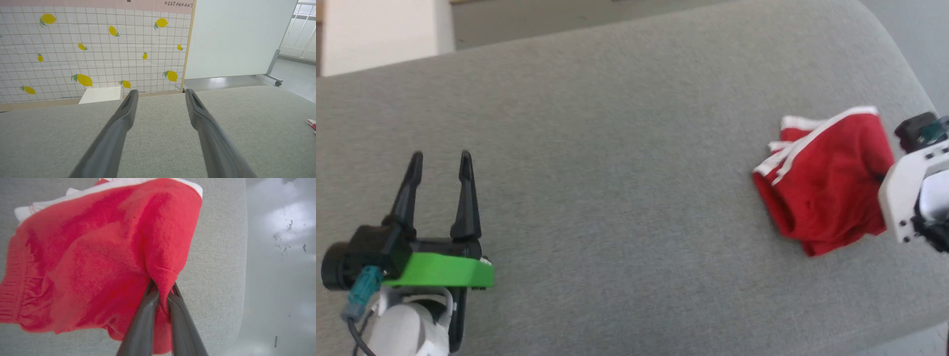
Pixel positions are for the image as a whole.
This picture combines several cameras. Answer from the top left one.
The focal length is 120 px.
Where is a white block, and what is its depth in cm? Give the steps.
Position in the image: (101, 95)
Edge pixels: (82, 96), (120, 92)
Apparent span = sqrt((120 - 82)**2 + (96 - 92)**2) = 38 px
Physical span ~ 22.5 cm
Distance from the camera = focal length * physical span / apparent span = 120 * 22.5 / 38 = 71.1 cm
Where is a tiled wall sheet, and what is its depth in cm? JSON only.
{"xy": [86, 49], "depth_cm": 67.6}
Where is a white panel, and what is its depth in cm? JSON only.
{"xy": [234, 37], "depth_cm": 106.0}
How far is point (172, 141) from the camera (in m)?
0.222
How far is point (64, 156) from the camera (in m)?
0.186
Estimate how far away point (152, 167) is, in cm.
18.0
